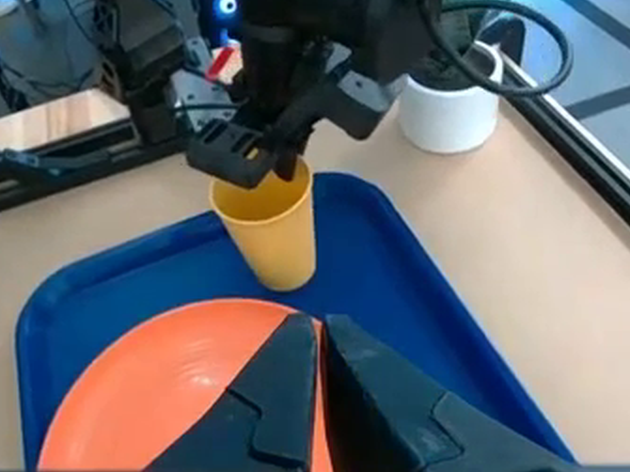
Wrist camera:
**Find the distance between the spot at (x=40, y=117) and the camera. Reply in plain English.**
In camera coordinates, the spot at (x=40, y=117) has a depth of 76.1 cm.

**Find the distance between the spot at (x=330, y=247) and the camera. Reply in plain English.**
In camera coordinates, the spot at (x=330, y=247) has a depth of 57.9 cm.

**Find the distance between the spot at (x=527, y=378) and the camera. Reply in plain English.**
In camera coordinates, the spot at (x=527, y=378) has a depth of 48.3 cm.

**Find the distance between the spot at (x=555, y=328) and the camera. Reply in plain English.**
In camera coordinates, the spot at (x=555, y=328) has a depth of 51.0 cm.

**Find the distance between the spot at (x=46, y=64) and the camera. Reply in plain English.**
In camera coordinates, the spot at (x=46, y=64) has a depth of 236.6 cm.

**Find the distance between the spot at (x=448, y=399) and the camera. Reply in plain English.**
In camera coordinates, the spot at (x=448, y=399) has a depth of 7.3 cm.

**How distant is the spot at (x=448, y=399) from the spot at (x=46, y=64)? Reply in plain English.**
The real-world distance between the spot at (x=46, y=64) and the spot at (x=448, y=399) is approximately 263.4 cm.

